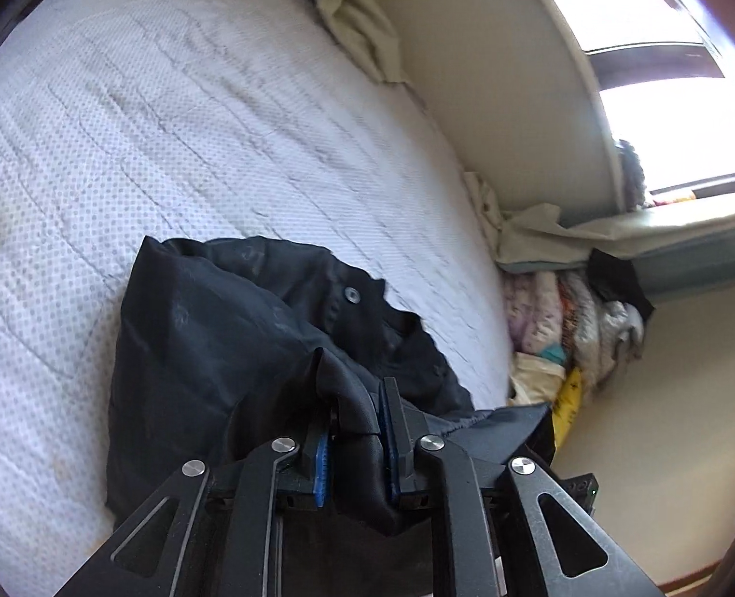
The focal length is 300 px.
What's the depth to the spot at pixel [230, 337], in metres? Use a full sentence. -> Along the camera's viewing axis, the spot at pixel [230, 337] is 0.151 metres out.
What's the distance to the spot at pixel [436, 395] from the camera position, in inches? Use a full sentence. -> The camera sees the spot at pixel [436, 395] at a depth of 15.3 inches.
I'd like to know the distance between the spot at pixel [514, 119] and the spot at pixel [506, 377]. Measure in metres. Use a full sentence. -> The direct distance between the spot at pixel [514, 119] and the spot at pixel [506, 377] works out to 0.737 metres.
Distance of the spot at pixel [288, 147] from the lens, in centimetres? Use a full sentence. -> From where the picture was taken, the spot at pixel [288, 147] is about 32.0 centimetres away.
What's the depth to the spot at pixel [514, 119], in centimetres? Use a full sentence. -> In camera coordinates, the spot at pixel [514, 119] has a depth of 66.2 centimetres.
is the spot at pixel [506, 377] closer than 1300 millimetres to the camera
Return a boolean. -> true
